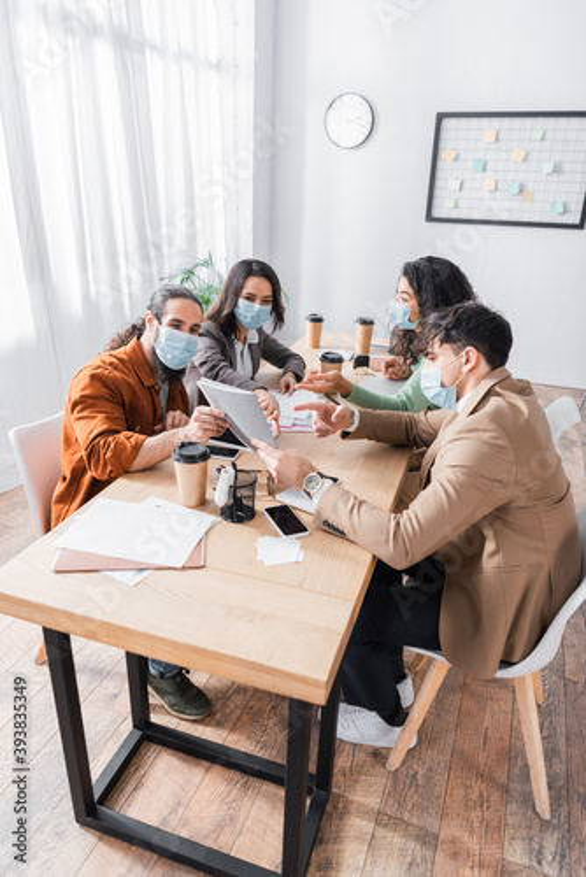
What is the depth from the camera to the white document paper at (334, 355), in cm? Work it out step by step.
Edge pixels: (319, 354), (353, 356)
Physical span across the view ~ 15.9 cm
Span in the image = sqrt((353 - 319)**2 + (356 - 354)**2) = 34 px
Focal length ~ 580 px
Depth = focal length * physical span / span in the image = 580 * 15.9 / 34 = 271.2 cm
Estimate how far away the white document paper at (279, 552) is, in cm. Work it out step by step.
Edge pixels: (256, 552), (301, 548)
Physical span across the view ~ 9.2 cm
Span in the image = sqrt((301 - 256)**2 + (552 - 548)**2) = 45 px
Depth = focal length * physical span / span in the image = 580 * 9.2 / 45 = 118.6 cm
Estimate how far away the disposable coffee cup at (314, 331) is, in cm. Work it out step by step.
Edge pixels: (316, 313), (311, 349)
Physical span across the view ~ 17.0 cm
Span in the image = sqrt((316 - 311)**2 + (349 - 313)**2) = 36 px
Depth = focal length * physical span / span in the image = 580 * 17.0 / 36 = 273.9 cm
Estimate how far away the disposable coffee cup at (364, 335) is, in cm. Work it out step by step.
Edge pixels: (365, 317), (360, 354)
Physical span across the view ~ 16.9 cm
Span in the image = sqrt((365 - 360)**2 + (354 - 317)**2) = 37 px
Depth = focal length * physical span / span in the image = 580 * 16.9 / 37 = 264.9 cm
